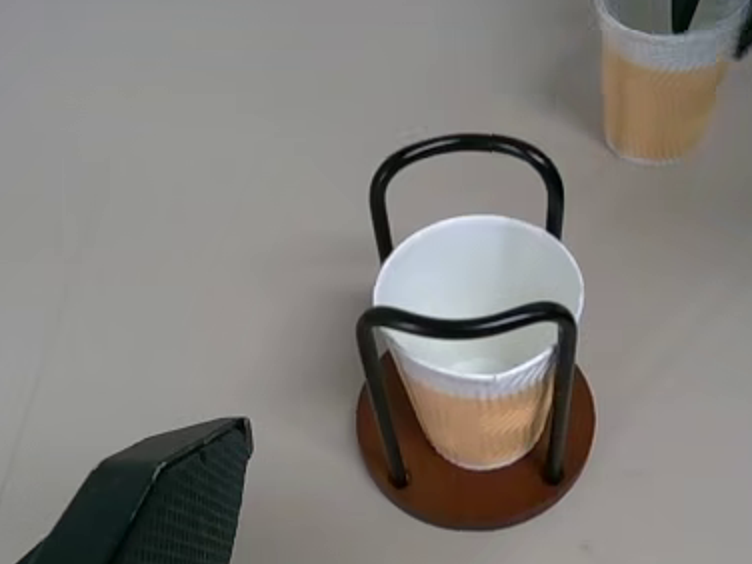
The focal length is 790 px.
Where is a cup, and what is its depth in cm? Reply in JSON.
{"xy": [661, 77], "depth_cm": 38.0}
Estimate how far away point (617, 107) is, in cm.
40.9
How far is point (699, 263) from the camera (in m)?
0.390
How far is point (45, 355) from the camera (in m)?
0.387
